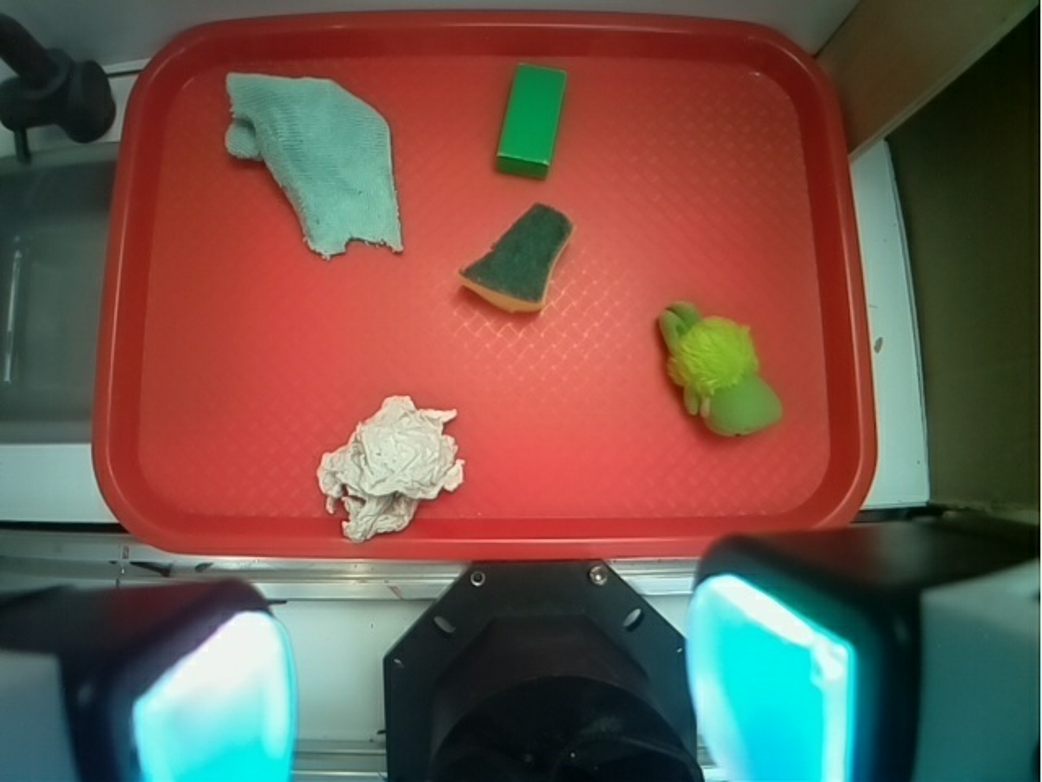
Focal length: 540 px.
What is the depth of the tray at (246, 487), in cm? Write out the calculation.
Actual size ≈ 41.4 cm
Edges: (105, 286), (862, 286)
Apparent size = 862 - 105 = 757 px
Depth = focal length · actual size / apparent size = 540 · 41.4 / 757 = 29.5 cm
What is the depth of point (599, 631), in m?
0.252
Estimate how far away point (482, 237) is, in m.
0.296
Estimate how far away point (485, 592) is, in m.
0.262
